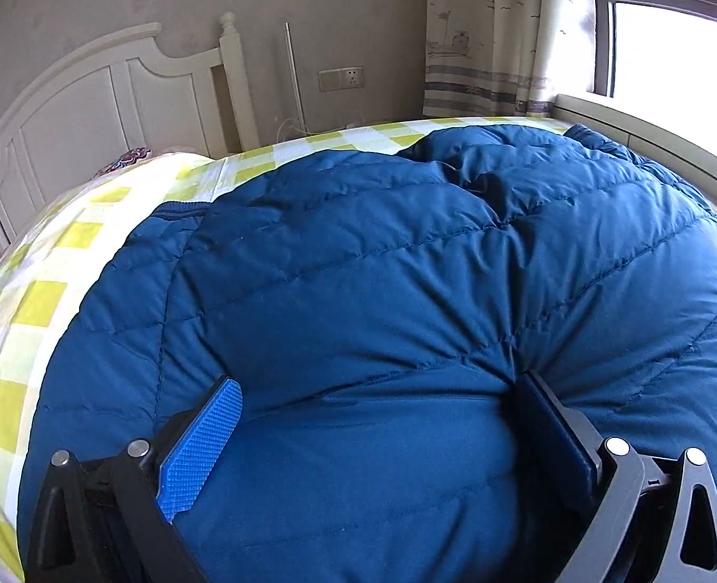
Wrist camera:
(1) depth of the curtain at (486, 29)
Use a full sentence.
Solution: The z-distance from the camera to the curtain at (486, 29) is 25.8 in.
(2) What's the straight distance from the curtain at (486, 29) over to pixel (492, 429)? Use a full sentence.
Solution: The actual distance between the curtain at (486, 29) and pixel (492, 429) is close to 40.2 in.
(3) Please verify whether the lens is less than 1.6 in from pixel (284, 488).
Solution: No
